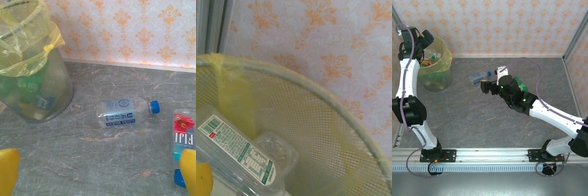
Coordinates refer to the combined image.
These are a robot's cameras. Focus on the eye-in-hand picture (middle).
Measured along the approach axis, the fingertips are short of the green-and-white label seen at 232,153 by 5 centimetres.
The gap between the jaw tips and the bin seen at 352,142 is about 12 centimetres.
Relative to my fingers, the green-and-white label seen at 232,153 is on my left.
